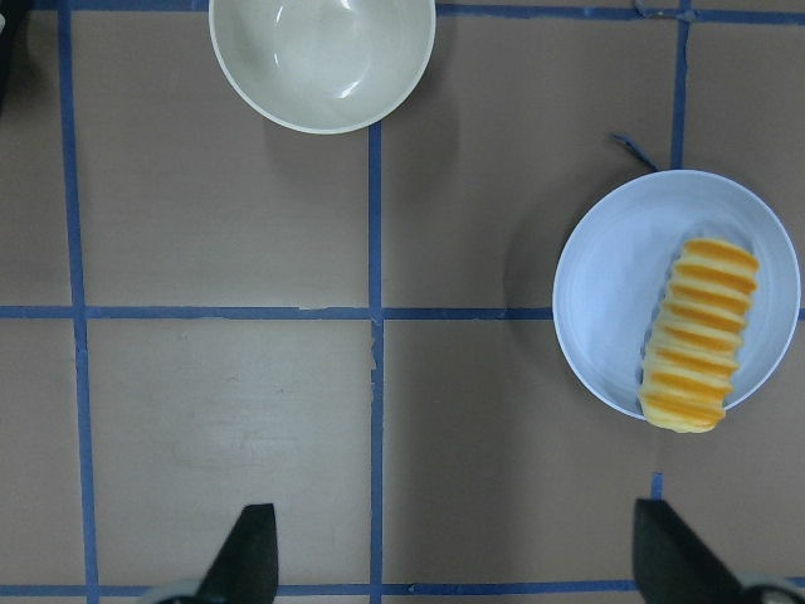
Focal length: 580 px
How do I reposition the tool tip sideways and up or down so it's aimed at the bread @ (697, 332)? Answer in a sentence. -> Pointing the fingers straight at the bread @ (697, 332) calls for a shift of 0.203 metres to the right and 0.005 metres up.
